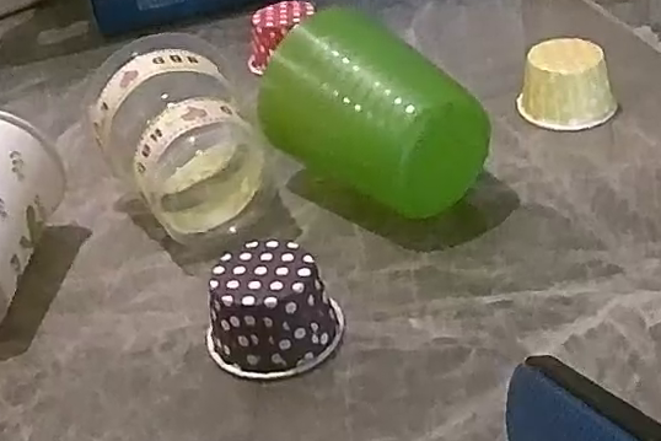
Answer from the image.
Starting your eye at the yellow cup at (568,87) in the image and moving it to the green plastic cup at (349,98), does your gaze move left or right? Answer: left
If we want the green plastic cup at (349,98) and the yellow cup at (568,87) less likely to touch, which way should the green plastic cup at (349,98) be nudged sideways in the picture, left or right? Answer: left
